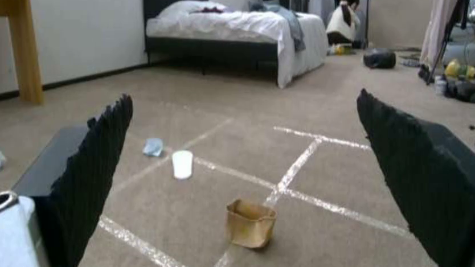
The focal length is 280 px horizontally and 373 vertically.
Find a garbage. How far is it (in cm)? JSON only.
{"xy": [251, 221], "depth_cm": 94.5}
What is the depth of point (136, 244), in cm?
94.0
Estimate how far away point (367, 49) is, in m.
5.376
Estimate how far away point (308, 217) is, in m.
1.046
